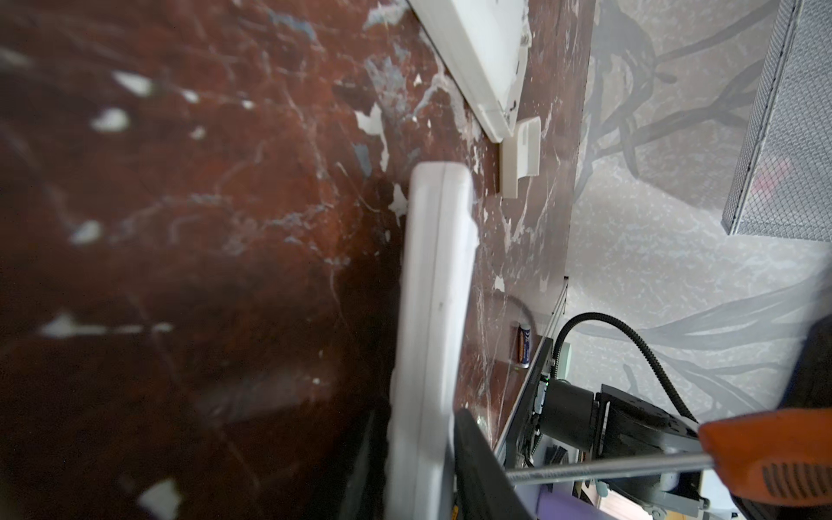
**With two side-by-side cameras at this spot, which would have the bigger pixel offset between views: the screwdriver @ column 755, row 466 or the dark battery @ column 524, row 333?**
the screwdriver

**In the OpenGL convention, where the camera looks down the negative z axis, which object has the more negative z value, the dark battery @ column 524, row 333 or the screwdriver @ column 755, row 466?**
the dark battery

